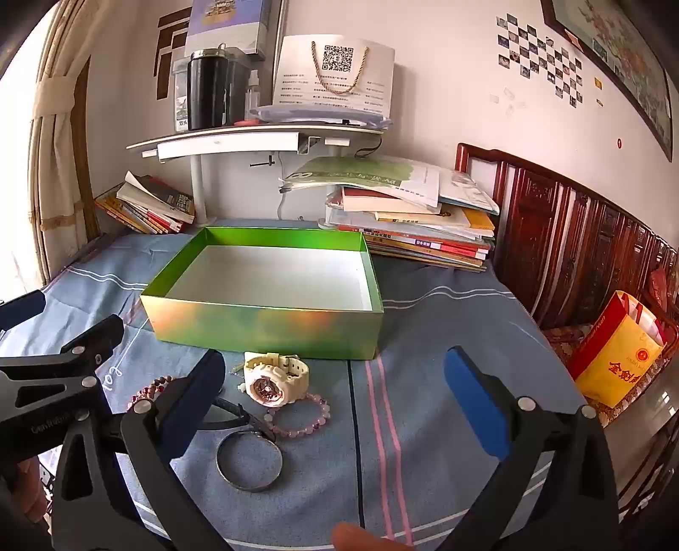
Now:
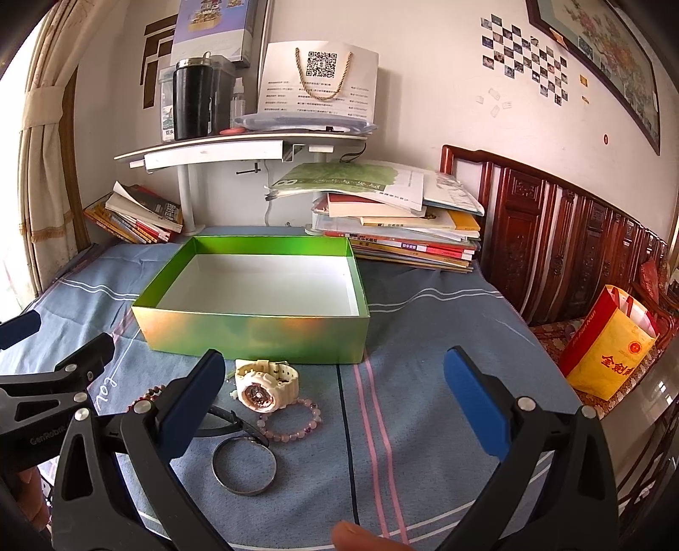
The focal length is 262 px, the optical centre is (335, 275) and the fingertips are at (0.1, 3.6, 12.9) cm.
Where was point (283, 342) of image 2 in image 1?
[294, 335]
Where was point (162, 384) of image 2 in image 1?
[168, 375]
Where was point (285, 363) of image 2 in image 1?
[295, 357]
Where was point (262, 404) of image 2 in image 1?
[271, 398]
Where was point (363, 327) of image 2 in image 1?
[376, 323]
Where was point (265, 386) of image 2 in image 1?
[275, 379]
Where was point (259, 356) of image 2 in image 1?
[269, 349]
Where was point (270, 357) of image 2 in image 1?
[280, 351]
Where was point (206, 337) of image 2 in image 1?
[214, 328]
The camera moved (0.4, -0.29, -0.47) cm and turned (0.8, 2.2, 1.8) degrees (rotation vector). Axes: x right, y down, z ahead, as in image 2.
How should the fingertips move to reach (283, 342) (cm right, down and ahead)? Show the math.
In image 1: (294, 335)
Lens distortion: small
Corrected for the turn = (294, 335) rotated by (-0.8, -2.2, -1.8) degrees = (285, 341)
Disparity in x = 285 - 283 = 2 px, too small to triangulate
Depth ≈ 26.9 cm
Right of the camera ≈ -5.5 cm
Down from the camera ≈ 7.1 cm
From the fingertips = (right, down, depth) - fingertips = (-5.5, 7.1, 26.9) - (0.1, 3.6, 12.9) = (-5.6, 3.5, 14.0) cm
If I closed now, would that point be between the fingertips? no
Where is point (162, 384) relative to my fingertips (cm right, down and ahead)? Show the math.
In image 1: (168, 375)
Lens distortion: too large to triangulate
Depth ≈ 22.9 cm
Right of the camera ≈ -19.6 cm
Down from the camera ≈ 12.3 cm
From the fingertips = (right, down, depth) - fingertips = (-19.6, 12.3, 22.9) - (0.1, 3.6, 12.9) = (-19.7, 8.7, 10.0) cm
If I closed now, would that point be between the fingertips? no
